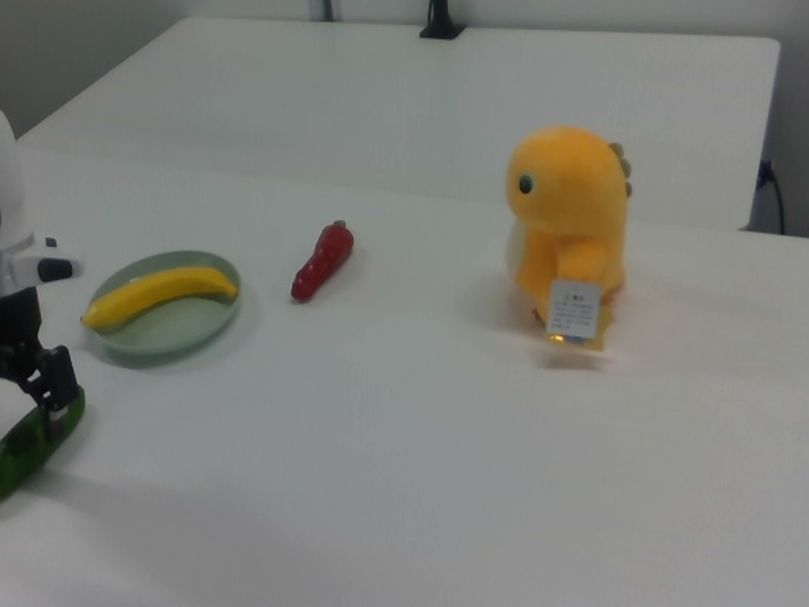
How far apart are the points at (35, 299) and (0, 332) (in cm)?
4.8
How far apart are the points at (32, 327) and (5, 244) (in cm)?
9.7
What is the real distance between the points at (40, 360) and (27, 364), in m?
0.022
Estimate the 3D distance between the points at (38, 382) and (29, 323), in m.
0.065
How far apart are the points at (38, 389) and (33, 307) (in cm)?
8.3
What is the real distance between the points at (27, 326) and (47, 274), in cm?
6.0
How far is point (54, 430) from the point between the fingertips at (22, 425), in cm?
5.5
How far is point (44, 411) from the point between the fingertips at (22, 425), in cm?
6.4
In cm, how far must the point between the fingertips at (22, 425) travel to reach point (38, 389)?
7.5
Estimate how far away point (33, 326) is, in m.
0.944
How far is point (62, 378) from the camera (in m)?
0.940
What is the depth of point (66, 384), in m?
0.954
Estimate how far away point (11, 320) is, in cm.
92.0
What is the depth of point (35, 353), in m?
0.941
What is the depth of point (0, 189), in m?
0.870
